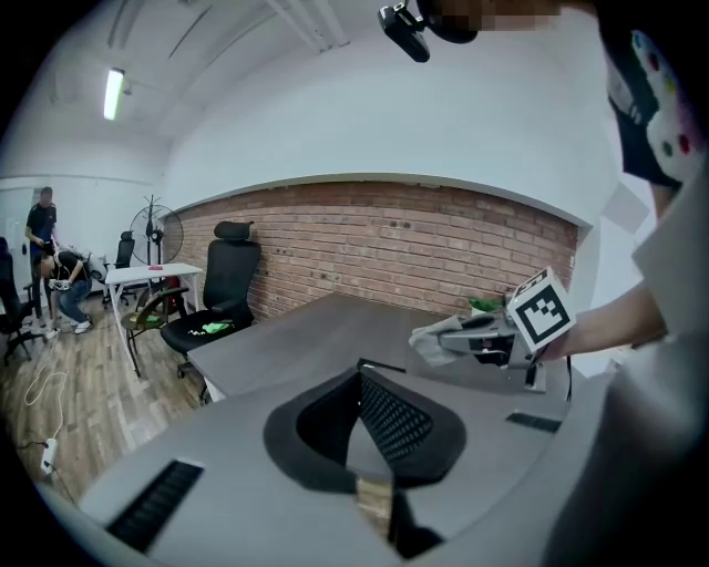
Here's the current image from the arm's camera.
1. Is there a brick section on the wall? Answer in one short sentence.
Yes, there is a band of brick along the wall.
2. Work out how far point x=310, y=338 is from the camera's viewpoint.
489 millimetres
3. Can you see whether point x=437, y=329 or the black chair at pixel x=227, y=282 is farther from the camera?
the black chair at pixel x=227, y=282
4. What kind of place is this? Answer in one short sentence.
It is an office-like room with desks, white upper walls and a wood-look floor.
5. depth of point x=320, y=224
1024 millimetres
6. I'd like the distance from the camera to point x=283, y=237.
1141 millimetres
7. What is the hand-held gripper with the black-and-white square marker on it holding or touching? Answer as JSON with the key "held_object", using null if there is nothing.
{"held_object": "a crumpled whitish-grey cloth or tissue"}
